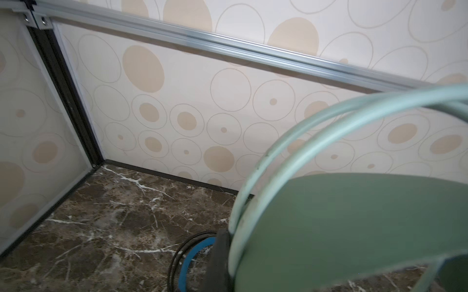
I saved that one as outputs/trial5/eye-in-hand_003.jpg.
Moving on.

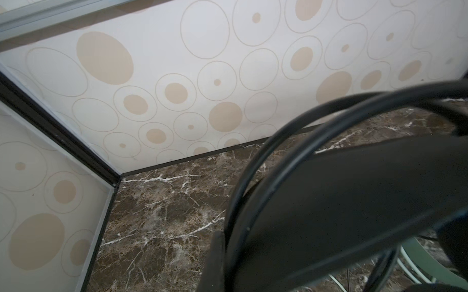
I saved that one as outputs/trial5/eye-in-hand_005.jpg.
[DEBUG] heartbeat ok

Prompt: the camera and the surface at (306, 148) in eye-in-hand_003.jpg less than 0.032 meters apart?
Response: No

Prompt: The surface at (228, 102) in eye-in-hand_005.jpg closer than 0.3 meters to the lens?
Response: No

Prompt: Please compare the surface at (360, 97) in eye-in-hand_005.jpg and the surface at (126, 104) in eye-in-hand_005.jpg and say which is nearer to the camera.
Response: The surface at (360, 97) in eye-in-hand_005.jpg

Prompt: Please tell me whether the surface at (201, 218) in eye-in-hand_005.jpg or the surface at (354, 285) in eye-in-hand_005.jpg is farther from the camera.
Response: The surface at (201, 218) in eye-in-hand_005.jpg

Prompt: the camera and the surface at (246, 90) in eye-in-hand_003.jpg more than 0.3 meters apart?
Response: Yes

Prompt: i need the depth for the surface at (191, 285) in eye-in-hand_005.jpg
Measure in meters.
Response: 0.355 meters

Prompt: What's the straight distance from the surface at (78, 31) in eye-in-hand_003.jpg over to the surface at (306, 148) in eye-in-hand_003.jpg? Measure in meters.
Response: 0.554 meters

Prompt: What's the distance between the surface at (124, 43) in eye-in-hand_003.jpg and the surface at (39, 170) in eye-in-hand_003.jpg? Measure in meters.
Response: 0.393 meters

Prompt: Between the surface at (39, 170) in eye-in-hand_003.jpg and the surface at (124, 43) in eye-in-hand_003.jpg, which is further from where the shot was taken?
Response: The surface at (39, 170) in eye-in-hand_003.jpg

